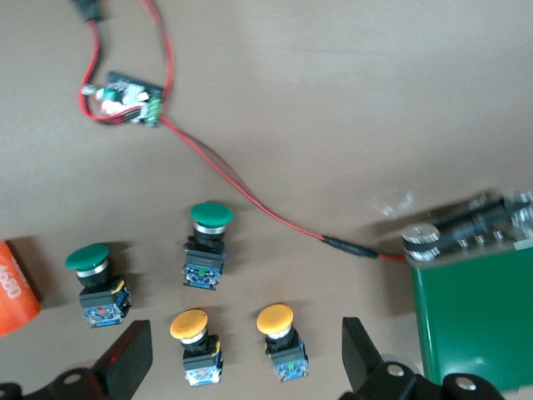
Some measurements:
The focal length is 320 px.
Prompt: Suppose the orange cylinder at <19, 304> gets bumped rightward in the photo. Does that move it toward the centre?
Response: yes

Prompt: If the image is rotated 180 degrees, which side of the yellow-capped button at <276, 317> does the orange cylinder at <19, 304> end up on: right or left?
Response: right

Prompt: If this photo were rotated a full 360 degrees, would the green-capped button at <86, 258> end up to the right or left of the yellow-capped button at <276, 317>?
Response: left

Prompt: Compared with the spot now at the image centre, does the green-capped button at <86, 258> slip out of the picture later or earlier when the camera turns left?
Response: later

